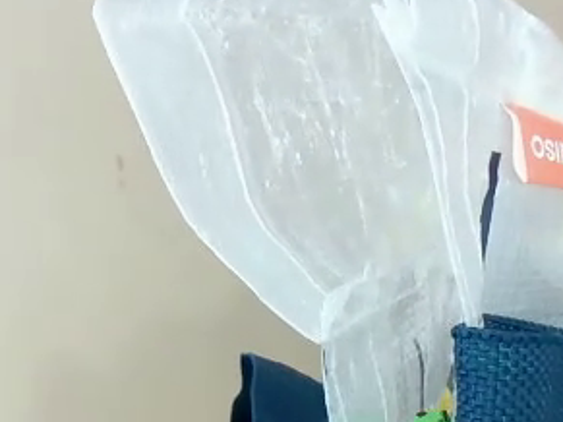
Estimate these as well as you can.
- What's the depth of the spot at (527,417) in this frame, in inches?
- 4.1 inches.
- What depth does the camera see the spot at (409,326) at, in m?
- 0.139 metres.
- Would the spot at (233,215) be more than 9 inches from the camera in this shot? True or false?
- False.
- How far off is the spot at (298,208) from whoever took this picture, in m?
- 0.152 metres.
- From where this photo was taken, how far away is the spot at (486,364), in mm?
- 107 millimetres.
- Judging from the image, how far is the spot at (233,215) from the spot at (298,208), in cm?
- 1.4 centimetres.
